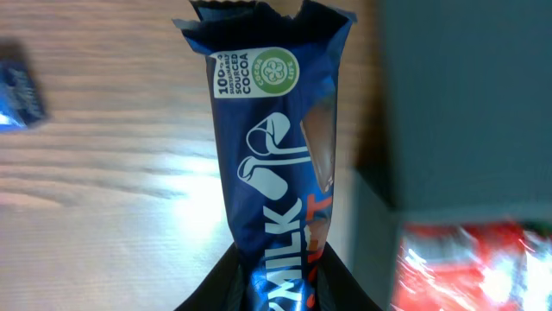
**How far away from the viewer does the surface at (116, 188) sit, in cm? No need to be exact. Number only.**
21

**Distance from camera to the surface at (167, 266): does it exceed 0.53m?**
no

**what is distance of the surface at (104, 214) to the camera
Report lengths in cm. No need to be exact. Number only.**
22

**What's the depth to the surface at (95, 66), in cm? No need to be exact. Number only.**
18

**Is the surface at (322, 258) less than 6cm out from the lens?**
no

